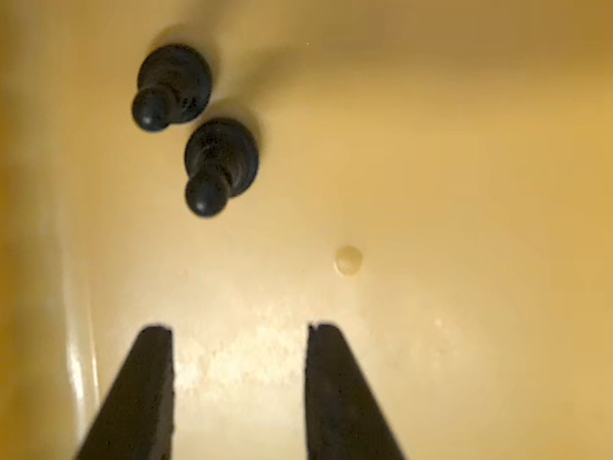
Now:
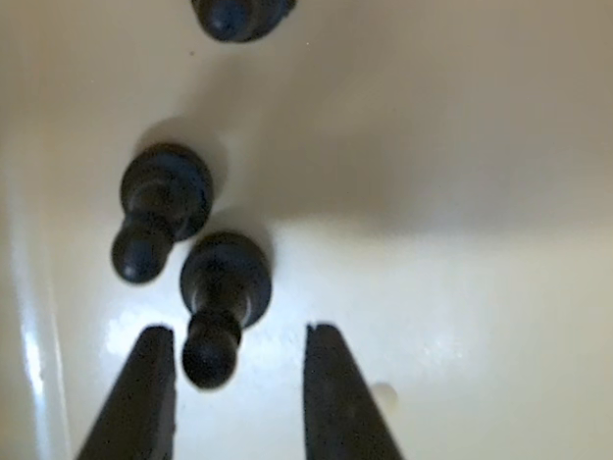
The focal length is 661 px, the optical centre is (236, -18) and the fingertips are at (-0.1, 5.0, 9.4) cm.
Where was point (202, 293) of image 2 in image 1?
[201, 157]
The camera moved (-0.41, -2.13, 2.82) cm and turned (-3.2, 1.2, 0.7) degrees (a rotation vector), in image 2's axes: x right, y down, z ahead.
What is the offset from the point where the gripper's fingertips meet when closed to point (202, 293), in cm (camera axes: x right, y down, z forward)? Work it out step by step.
Match in image 1: (201, 157)
Lens distortion: small
With the camera's turn undone = (201, 157) rotated by (3.2, -1.2, -0.7) degrees = (190, 119)
Shift in y = 119 - 293 = -174 px
Pixels from centre = 119 - (-18) = 137 px
Depth = (focal length × move down - pixels from centre × move ahead) / shift = (661 × (-2.13) - 137 × 2.82) / (-174) = (-1407.93 - 386.34) / (-174) = -1794.27 / (-174) = 10.3 cm
Right of the camera ≈ -0.5 cm
Down from the camera ≈ 4.5 cm
From the fingertips = (right, down, depth) - fingertips = (-0.5, 4.5, 10.3) - (-0.1, 5.0, 9.4) = (-0.4, -0.5, 0.9) cm
Between the fingers? maybe
